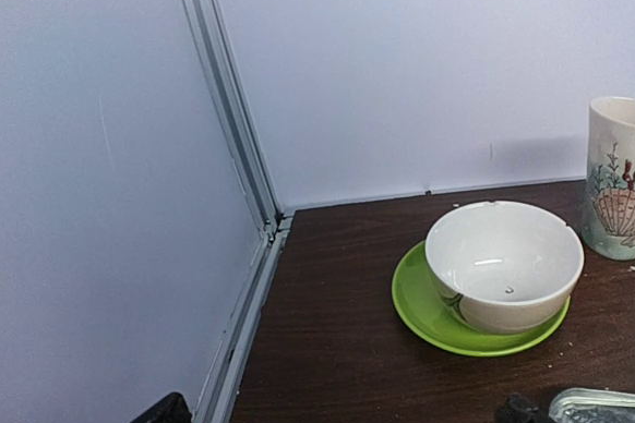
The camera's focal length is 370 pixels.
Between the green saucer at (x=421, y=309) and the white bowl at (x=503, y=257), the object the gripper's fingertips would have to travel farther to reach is the white bowl.
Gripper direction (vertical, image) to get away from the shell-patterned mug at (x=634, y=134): down.
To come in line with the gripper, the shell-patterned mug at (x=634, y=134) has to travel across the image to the left.
